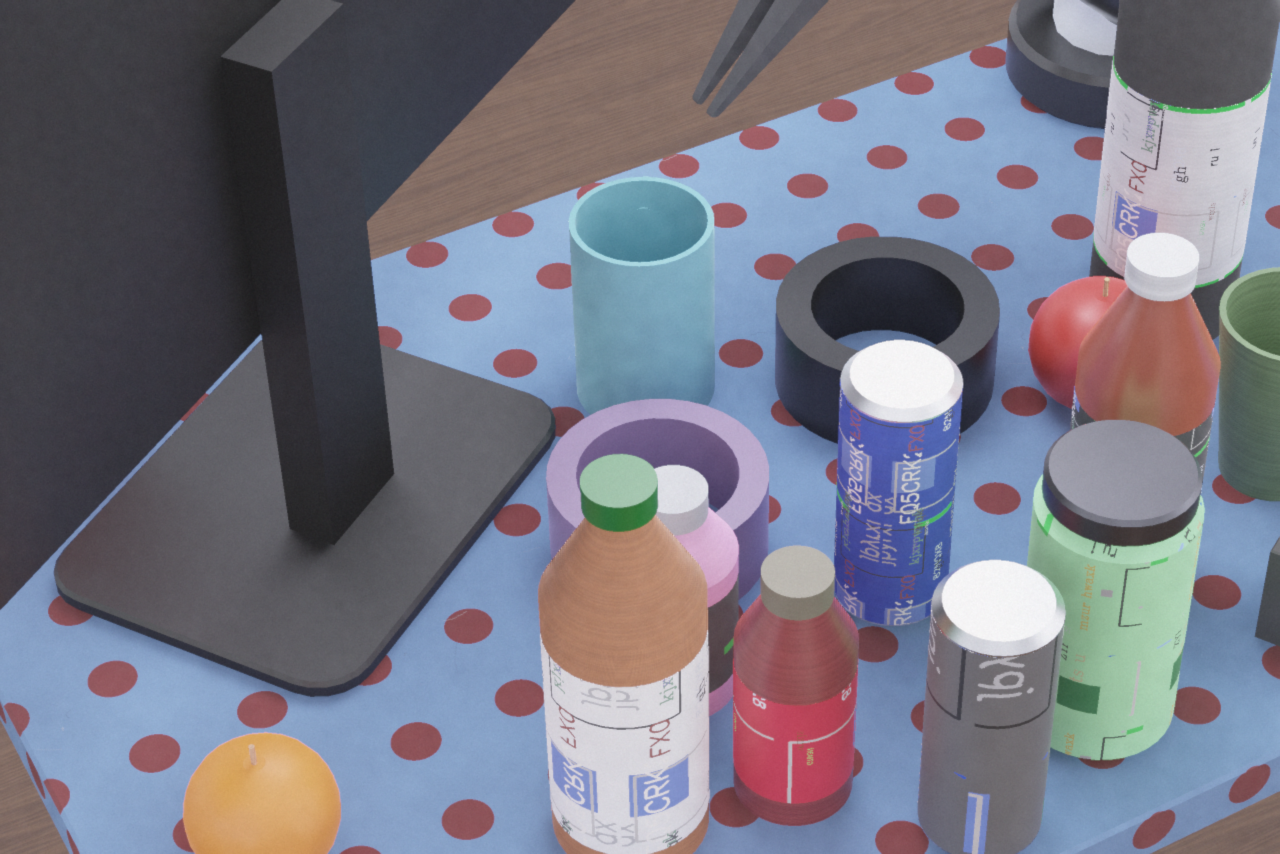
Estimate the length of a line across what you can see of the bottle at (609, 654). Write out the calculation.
Real size ≈ 6.7 cm
Opposite edges: (541, 655), (707, 653)
Size in the image = √((707 − 541)² + (655 − 653)²) = 166 px
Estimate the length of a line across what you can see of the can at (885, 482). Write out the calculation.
Real size ≈ 5.2 cm
Opposite edges: (837, 481), (955, 485)
Size in the image = √((955 − 837)² + (485 − 481)²) = 118 px
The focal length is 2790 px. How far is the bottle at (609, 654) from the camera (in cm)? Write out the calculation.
Depth = focal length × real size / size in the image = 2790 × 6.7 / 166 = 112.6 cm
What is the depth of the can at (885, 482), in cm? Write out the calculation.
Depth = focal length × real size / size in the image = 2790 × 5.2 / 118 = 122.9 cm
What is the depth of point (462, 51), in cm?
134.6
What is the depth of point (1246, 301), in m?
1.323
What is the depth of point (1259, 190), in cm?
152.4
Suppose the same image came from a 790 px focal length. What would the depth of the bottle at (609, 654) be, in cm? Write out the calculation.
Depth = focal length × real size / size in the image = 790 × 6.7 / 166 = 31.9 cm
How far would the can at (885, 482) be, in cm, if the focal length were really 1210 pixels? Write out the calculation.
Depth = focal length × real size / size in the image = 1210 × 5.2 / 118 = 53.3 cm
